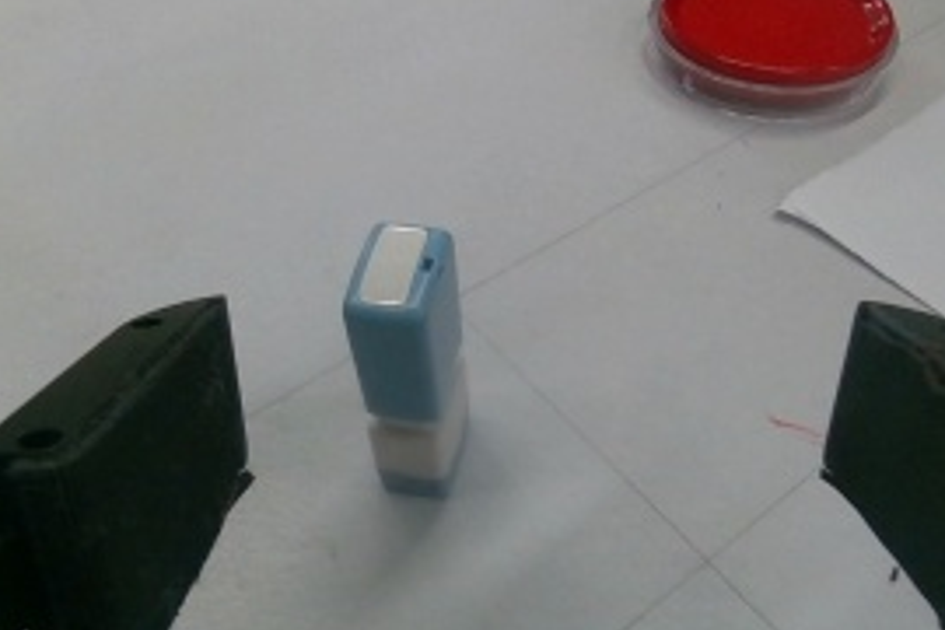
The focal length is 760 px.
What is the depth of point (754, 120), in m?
0.237
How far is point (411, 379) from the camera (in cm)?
13.1
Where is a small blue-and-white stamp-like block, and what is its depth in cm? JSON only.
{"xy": [400, 309], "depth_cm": 11.9}
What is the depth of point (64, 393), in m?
0.076
